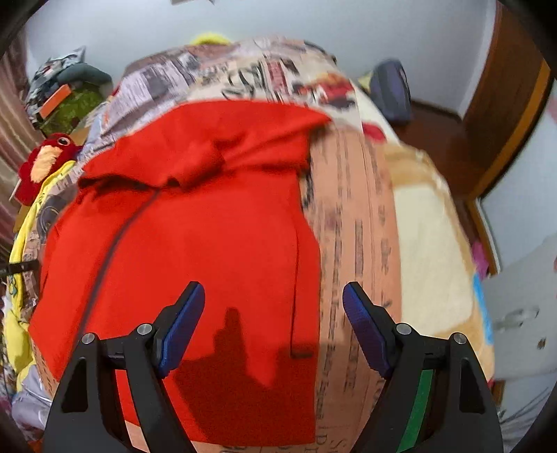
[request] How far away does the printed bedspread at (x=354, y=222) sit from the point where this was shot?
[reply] I'd estimate 9.0 inches.
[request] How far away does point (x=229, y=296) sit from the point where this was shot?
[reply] I'd estimate 6.0 inches.
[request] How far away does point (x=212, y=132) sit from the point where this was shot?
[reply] I'd estimate 10.9 inches.
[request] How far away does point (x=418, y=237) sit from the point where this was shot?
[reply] I'd estimate 7.9 inches.
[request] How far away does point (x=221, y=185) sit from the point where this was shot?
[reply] I'd estimate 8.9 inches.
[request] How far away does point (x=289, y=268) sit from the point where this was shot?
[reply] I'd estimate 6.8 inches.
